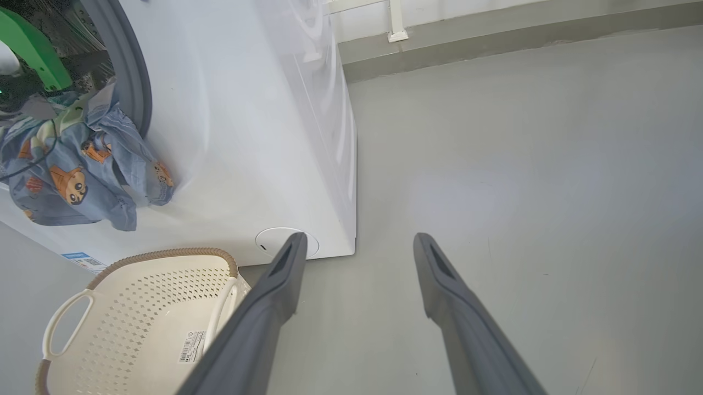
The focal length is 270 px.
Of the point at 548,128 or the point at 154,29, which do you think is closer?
the point at 154,29

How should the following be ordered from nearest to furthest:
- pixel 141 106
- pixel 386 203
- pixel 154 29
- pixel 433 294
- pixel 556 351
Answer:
pixel 433 294
pixel 154 29
pixel 141 106
pixel 556 351
pixel 386 203

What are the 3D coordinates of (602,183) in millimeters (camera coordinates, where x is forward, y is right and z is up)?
(477, 458, 21)

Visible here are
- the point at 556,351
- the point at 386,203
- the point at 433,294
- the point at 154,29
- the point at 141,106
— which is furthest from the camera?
the point at 386,203

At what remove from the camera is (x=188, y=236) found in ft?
1.426

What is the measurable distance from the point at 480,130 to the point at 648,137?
31.9 cm

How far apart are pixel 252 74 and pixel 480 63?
85.0 centimetres

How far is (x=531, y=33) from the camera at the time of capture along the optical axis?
0.821 m

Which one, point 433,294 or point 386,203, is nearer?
point 433,294

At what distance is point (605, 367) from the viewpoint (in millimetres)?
308

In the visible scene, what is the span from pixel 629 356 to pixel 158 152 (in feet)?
2.041

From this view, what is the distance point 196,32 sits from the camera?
217mm

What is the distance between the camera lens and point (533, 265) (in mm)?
413

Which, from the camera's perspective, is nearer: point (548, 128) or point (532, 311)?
point (532, 311)

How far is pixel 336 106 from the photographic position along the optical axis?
47.0cm

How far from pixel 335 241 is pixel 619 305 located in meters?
0.403

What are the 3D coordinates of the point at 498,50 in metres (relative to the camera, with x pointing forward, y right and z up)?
(0.861, 0.479, 0.467)

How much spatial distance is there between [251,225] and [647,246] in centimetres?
59.9

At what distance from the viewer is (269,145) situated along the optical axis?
29.5 cm

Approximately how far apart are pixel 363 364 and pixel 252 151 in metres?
0.321

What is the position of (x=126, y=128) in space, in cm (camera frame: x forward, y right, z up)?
(29.5, -24.6, 7.4)

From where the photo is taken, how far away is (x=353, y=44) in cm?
98.9

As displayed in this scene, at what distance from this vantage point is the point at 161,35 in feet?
0.750
